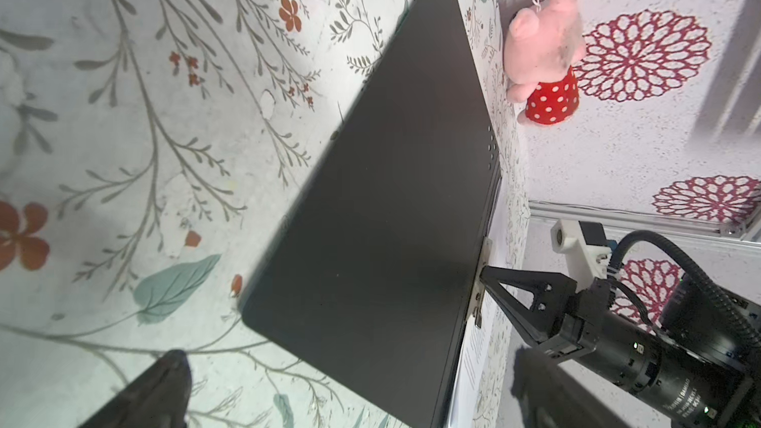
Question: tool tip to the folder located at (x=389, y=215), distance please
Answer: It measures 0.155 m.

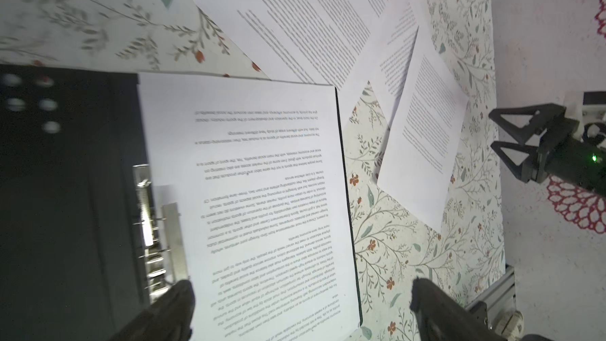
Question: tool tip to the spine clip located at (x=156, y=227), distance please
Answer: It measures 0.157 m.

